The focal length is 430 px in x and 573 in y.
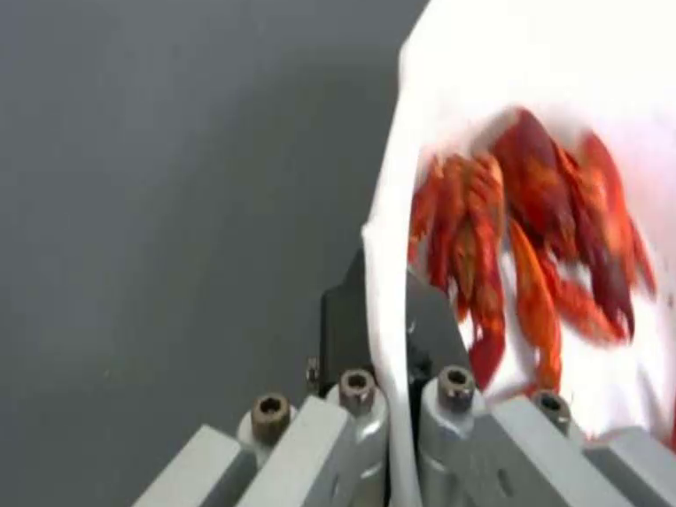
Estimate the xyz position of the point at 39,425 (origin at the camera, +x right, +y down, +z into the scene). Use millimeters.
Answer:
(-99, 43, 140)

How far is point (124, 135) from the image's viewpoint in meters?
0.186

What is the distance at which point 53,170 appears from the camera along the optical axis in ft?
0.564

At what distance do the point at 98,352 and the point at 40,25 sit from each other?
0.121 m

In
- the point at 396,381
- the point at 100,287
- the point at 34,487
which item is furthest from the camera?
the point at 100,287

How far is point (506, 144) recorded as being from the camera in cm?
20.0

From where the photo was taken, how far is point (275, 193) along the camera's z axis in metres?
0.198

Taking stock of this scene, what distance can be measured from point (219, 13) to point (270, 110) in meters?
0.052

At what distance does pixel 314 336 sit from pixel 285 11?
0.469 ft

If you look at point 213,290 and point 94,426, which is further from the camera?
point 213,290

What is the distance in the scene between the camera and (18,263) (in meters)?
0.156

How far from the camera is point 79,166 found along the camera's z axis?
175 mm

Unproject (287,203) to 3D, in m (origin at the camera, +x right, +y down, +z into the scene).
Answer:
(-0.023, -0.017, 0.198)

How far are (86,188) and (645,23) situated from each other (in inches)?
9.41

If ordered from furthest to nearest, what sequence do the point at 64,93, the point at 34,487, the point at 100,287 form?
the point at 64,93 > the point at 100,287 > the point at 34,487

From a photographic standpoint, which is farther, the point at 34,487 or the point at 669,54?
the point at 669,54

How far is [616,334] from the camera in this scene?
0.193m

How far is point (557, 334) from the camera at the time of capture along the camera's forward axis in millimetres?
185

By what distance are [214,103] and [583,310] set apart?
18.4cm

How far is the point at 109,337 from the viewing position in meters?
0.156

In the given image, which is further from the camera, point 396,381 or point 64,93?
point 64,93

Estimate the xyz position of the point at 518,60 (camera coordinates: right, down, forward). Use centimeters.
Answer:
(7.8, -6.2, 18.7)

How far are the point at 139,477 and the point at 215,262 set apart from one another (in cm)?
6.7
